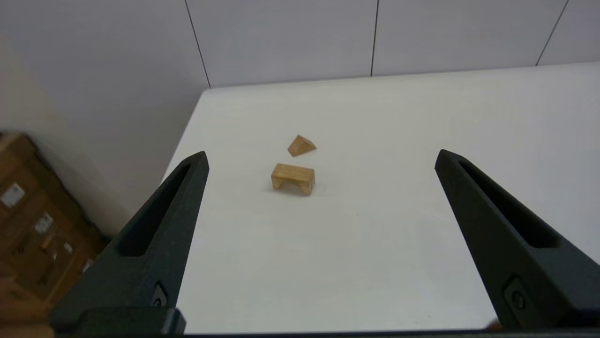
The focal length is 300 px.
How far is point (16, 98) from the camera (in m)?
0.788
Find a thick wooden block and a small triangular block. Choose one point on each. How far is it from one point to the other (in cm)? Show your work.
Thick wooden block: pixel (288, 174), depth: about 45.1 cm
Small triangular block: pixel (301, 146), depth: about 53.4 cm
Gap in the image plane: about 5.2 cm
Depth gap = 53.4 - 45.1 = 8.3 cm
Total distance = sqrt(gap in the image plane^2 + depth gap^2) = sqrt(5.2^2 + 8.3^2) = 9.8 cm
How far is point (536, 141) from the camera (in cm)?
53.1
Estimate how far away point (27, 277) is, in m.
0.894
